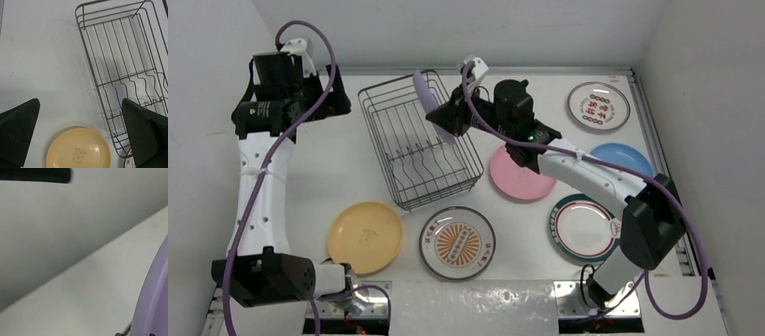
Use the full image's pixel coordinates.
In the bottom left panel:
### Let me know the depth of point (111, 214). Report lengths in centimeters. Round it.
The depth is 78 centimeters.

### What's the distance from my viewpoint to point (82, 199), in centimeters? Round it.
74 centimeters or so.

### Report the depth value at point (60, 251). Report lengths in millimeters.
About 787 millimeters.

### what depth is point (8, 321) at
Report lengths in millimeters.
It's roughly 657 millimeters from the lens.

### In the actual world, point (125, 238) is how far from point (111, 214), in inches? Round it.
I'd say 5 inches.

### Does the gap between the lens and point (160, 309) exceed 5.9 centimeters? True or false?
true

